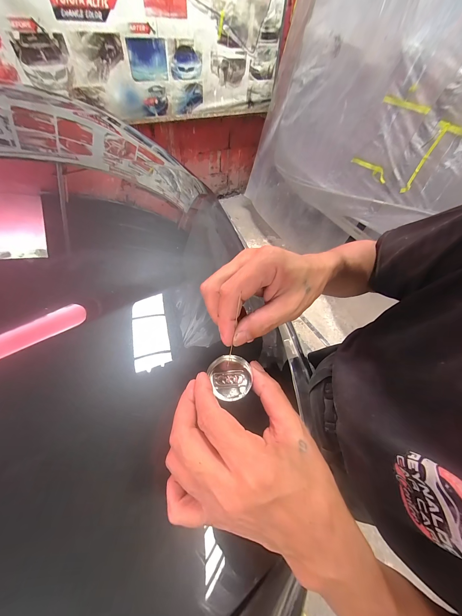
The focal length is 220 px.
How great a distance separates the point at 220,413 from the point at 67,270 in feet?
5.908

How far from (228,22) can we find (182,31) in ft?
0.957

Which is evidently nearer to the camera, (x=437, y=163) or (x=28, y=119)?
(x=437, y=163)

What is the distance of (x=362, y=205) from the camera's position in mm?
1282

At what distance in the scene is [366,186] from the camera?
1.183 meters

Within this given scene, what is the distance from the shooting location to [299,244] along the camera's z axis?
217.6cm

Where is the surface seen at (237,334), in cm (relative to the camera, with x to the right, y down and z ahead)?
(0.6, 2.1, 18.4)

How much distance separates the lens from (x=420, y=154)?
946 millimetres

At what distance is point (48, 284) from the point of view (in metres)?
1.544

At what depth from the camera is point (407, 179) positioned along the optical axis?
1.013 meters

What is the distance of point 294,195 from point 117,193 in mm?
1200

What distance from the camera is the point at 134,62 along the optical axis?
4.791ft

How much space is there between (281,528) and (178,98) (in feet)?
8.106

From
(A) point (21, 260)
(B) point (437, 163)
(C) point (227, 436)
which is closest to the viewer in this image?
(C) point (227, 436)

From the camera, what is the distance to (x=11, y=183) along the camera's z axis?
51.72 inches

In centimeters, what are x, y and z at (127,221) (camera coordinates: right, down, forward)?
(-65.1, -54.7, 140.5)

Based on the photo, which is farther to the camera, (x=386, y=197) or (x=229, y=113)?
(x=229, y=113)

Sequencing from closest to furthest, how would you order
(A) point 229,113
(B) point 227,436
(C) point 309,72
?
1. (B) point 227,436
2. (C) point 309,72
3. (A) point 229,113

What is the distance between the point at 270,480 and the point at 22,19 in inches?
82.00

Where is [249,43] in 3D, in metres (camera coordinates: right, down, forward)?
(0.131, -1.829, 1.542)

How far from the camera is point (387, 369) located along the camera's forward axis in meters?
0.299

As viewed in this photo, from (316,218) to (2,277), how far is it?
7.044 feet

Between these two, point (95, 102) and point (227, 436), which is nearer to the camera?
point (227, 436)
